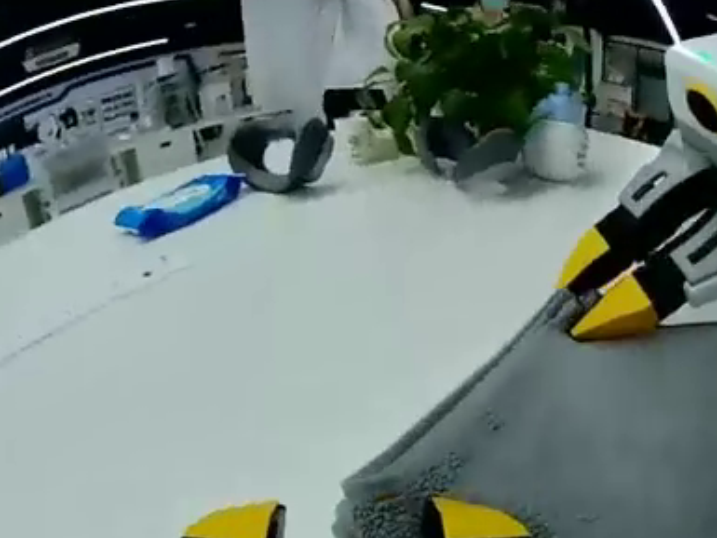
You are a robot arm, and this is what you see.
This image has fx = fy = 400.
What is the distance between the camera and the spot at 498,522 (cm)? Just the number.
8.1
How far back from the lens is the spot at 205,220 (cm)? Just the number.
48.1
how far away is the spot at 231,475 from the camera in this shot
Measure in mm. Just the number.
150
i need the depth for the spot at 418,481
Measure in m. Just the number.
0.117
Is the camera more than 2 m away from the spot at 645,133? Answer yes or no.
yes
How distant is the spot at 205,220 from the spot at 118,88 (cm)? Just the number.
617.3
